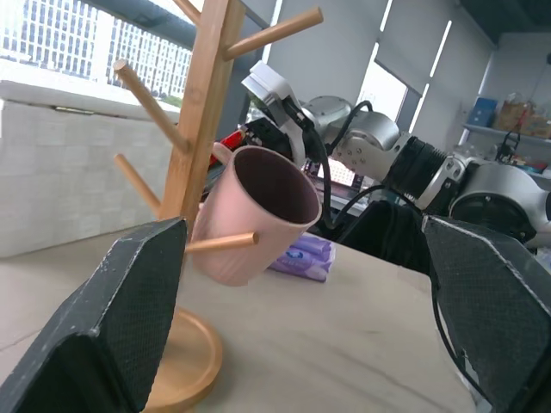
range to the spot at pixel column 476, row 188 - 320 mm
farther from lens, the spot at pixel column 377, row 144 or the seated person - can't see any seated person
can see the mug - yes
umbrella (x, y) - not in frame
